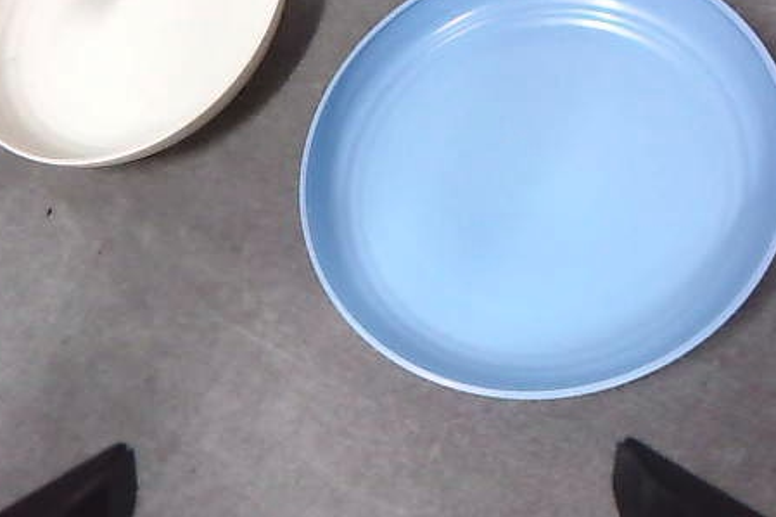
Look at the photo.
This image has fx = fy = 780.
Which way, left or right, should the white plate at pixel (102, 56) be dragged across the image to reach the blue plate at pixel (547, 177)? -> Right.
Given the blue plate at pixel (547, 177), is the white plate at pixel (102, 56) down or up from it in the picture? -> Up.
